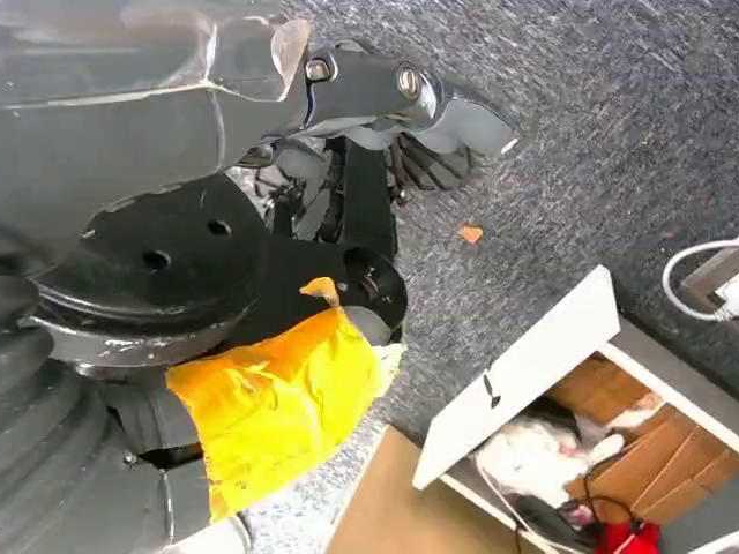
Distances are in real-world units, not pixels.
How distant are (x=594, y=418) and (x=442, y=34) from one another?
53.4cm

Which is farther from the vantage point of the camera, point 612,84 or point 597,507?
point 597,507

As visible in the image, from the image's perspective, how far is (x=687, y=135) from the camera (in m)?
0.50

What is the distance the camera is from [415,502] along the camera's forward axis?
2.465 feet

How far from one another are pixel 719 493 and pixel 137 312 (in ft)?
2.47

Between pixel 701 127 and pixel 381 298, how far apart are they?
1.358 feet

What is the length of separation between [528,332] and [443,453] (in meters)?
0.20

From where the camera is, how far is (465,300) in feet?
2.23

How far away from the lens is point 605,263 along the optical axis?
590mm

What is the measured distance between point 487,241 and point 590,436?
0.32 m

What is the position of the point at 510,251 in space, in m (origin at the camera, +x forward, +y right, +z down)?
(0.625, 0.180, -0.033)

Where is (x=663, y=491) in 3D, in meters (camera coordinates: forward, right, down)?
(0.636, 0.392, 0.286)

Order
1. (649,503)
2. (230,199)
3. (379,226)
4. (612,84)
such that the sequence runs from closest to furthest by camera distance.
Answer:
1. (230,199)
2. (379,226)
3. (612,84)
4. (649,503)

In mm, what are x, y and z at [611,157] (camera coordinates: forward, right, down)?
(537, 267, -132)

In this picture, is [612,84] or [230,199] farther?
[612,84]

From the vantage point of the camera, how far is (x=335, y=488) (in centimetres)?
97.7

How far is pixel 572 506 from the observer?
0.67 meters

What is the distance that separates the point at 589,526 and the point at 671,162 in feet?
1.68

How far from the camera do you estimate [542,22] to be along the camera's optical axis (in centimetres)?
50.2

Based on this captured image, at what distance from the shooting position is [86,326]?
148 millimetres

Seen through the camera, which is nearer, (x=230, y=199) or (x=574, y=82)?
(x=230, y=199)

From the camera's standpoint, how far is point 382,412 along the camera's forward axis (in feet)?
2.74

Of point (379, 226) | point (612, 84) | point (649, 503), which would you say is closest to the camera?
point (379, 226)
